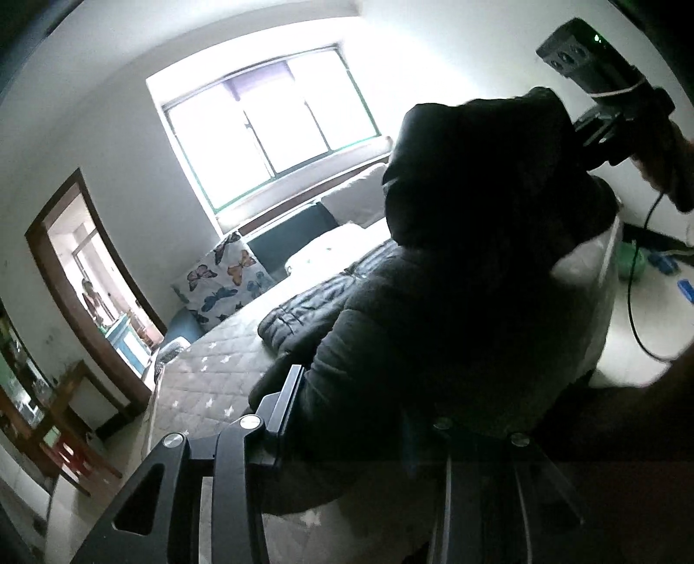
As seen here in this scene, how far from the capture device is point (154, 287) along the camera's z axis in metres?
1.737

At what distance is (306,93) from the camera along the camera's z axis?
239.9 centimetres

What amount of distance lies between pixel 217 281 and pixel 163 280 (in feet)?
1.821

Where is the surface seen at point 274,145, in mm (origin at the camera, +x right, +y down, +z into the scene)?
(-764, -1638, 2462)

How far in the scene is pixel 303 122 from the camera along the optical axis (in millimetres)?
2506

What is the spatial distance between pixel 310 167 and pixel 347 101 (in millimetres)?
1127

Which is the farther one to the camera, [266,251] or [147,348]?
[147,348]

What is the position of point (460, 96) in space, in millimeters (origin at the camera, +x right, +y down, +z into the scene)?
(984, -1722, 1635)

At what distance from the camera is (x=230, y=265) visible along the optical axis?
1.736 metres

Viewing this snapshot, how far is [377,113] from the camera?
2714 millimetres

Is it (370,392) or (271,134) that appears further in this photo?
(271,134)

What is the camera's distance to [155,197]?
62.60 inches

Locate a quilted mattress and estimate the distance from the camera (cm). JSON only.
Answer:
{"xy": [216, 369], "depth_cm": 49.9}

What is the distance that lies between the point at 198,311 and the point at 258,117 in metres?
2.137

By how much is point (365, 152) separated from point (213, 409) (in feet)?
9.883

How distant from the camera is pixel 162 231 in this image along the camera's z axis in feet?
5.500

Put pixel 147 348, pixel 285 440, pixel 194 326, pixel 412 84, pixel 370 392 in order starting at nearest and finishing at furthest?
1. pixel 285 440
2. pixel 370 392
3. pixel 194 326
4. pixel 412 84
5. pixel 147 348

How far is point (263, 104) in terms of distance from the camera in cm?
225.3
